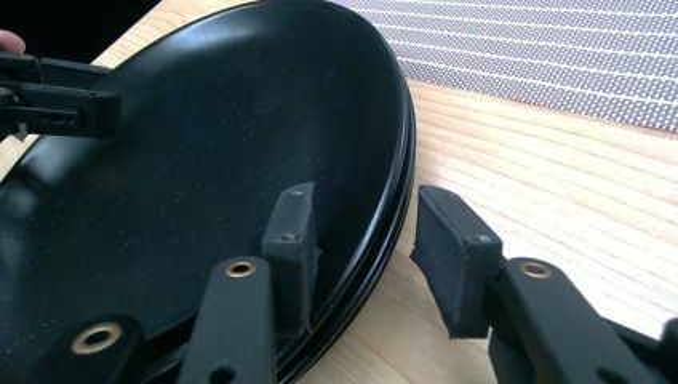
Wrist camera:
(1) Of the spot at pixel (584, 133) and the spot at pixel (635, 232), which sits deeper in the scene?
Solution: spot at pixel (584, 133)
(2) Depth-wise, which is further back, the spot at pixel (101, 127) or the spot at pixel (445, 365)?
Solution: spot at pixel (101, 127)
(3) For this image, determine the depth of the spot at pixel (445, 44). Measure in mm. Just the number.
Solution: 191
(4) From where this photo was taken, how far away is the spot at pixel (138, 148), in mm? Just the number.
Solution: 198
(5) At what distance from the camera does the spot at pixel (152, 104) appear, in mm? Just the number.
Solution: 207
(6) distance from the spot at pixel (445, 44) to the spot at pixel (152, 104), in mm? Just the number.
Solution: 173
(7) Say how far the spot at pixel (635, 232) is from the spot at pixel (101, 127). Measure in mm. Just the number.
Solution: 236
